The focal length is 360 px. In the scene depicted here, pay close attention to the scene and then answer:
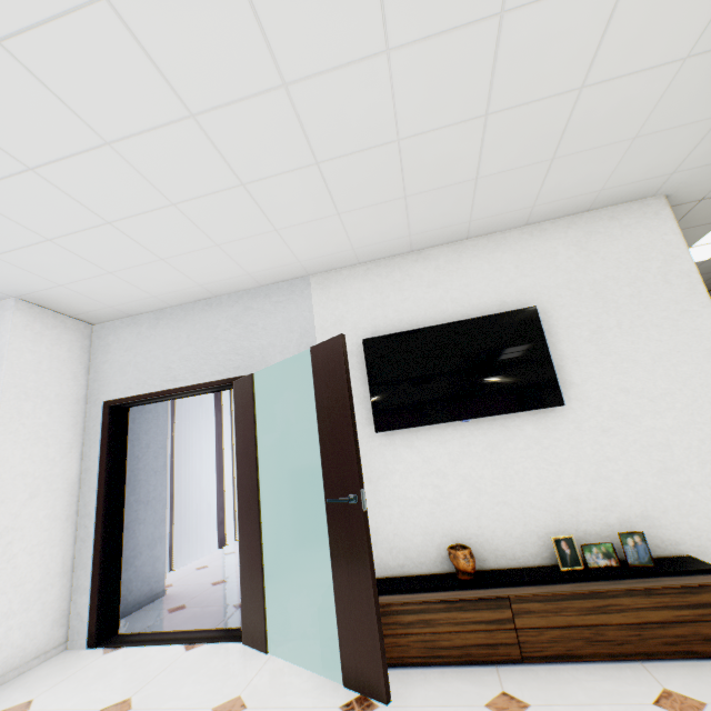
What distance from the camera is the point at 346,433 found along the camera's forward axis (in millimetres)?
2273

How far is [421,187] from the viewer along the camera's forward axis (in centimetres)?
249

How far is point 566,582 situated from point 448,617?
76 centimetres

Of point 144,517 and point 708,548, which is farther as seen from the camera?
point 144,517

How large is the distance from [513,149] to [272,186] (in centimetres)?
156

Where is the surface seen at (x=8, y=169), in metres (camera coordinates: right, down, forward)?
(-1.90, -1.02, 1.95)

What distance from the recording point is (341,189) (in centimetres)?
241

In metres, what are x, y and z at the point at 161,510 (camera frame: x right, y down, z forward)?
(-2.38, 1.90, 4.36)

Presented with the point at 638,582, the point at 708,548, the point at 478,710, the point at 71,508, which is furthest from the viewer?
the point at 71,508

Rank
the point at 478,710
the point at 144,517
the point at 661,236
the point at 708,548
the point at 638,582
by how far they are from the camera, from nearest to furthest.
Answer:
the point at 478,710
the point at 638,582
the point at 708,548
the point at 661,236
the point at 144,517

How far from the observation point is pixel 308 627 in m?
2.72

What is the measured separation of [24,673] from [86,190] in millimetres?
3598

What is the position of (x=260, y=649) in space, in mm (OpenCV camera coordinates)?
(-688, 2129, 2576)

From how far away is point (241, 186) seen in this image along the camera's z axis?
227 centimetres

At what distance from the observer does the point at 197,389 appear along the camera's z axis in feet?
11.2

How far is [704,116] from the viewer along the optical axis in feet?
7.25

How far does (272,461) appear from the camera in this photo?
122 inches

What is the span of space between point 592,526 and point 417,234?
2.56m

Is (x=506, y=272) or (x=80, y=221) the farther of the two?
(x=506, y=272)

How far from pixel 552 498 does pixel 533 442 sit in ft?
1.31

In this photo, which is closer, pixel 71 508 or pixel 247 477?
pixel 247 477

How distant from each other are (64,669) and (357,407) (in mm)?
2979

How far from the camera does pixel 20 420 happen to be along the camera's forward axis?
9.96 ft
